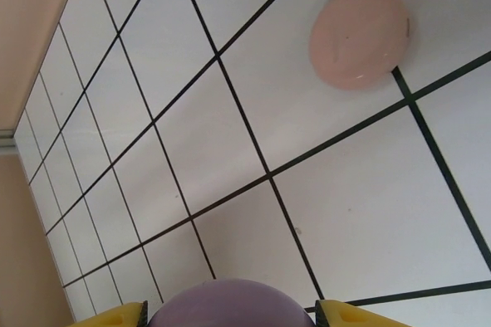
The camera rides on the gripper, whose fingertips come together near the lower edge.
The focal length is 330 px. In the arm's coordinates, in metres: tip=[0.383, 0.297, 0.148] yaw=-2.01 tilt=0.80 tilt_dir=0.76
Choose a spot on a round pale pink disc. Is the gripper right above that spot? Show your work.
Round pale pink disc: at (360, 34)
Spot straight below the gripper: (232, 321)
Error right in the picture ≈ -0.013 m, after correcting for the viewing angle (in raw pixels, the point is right of the landing spot)
Error up in the picture ≈ 0.099 m
Picture right, in the arm's axes = (cos(yaw), sin(yaw)) = (cos(-2.01), sin(-2.01)) = (-0.425, -0.905)
Picture up, in the arm's axes = (-sin(yaw), cos(yaw)) = (0.905, -0.425)
Move = error right * picture right + error up * picture up = -0.013 * (-0.425, -0.905) + 0.099 * (0.905, -0.425) = (0.095, -0.030) m
Target = tip + move = (0.383, 0.297) + (0.095, -0.030) = (0.478, 0.267) m
Distance to move = sqrt(0.095^2 + (-0.030)^2) = 0.100 m
Lined up (within 0.02 m)? 0.100 >= 0.02, so no
